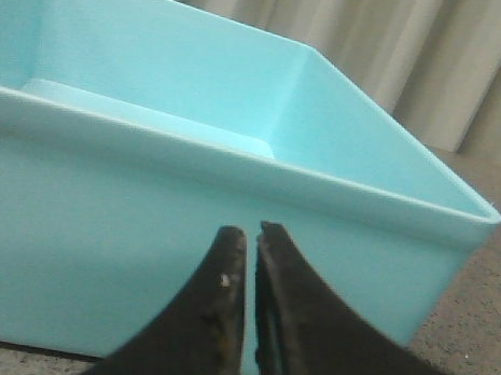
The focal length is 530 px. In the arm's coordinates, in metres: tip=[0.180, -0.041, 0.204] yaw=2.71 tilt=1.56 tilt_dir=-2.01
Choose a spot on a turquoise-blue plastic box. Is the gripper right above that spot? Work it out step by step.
Turquoise-blue plastic box: at (95, 121)
Going straight down, the gripper lands: below the picture
Error right in the picture ≈ -0.050 m
Error up in the picture ≈ 0.061 m
Picture right, in the arm's axes = (cos(yaw), sin(yaw)) = (cos(2.71), sin(2.71)) = (-0.908, 0.418)
Picture up, in the arm's axes = (-sin(yaw), cos(yaw)) = (-0.418, -0.908)
Move = error right × picture right + error up × picture up = -0.050 × (-0.908, 0.418) + 0.061 × (-0.418, -0.908) = (0.020, -0.076) m
Target = tip + move = (0.180, -0.041) + (0.020, -0.076) = (0.200, -0.117) m
Length of the move = √(0.020² + (-0.076)²) = 0.079 m
Lined up (within 0.02 m)? 0.079 ≥ 0.02, so no
